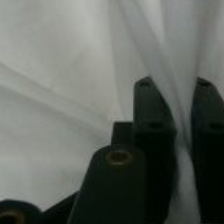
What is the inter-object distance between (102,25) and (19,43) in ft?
0.15

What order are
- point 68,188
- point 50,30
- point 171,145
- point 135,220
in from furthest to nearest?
1. point 50,30
2. point 68,188
3. point 171,145
4. point 135,220

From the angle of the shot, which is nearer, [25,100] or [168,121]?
[168,121]

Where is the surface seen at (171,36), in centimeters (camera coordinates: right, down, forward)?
(2.3, -2.9, 12.7)

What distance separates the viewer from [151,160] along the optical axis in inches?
3.12

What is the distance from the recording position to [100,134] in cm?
16.3

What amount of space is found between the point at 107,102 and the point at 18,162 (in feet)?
0.17

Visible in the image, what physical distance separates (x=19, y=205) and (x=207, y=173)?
0.04 metres

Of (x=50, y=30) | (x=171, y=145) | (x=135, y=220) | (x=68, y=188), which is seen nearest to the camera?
(x=135, y=220)

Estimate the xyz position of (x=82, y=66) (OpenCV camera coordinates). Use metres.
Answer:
(-0.015, -0.024, 0.180)

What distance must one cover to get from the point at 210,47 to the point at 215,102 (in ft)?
0.30

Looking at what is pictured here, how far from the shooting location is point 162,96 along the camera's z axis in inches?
3.87

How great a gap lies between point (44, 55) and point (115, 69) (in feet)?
0.13

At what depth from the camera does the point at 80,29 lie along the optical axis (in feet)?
0.62

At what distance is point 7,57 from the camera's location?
0.18 m

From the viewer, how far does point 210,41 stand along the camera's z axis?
0.17 meters

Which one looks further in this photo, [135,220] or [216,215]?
[216,215]

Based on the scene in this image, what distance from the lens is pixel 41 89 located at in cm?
17.4

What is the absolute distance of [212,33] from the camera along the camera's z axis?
6.98 inches

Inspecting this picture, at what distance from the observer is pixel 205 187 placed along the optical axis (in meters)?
0.08

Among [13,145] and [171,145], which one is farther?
[13,145]

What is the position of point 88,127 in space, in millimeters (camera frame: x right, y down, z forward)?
(-11, 7, 164)

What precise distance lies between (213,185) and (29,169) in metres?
0.08
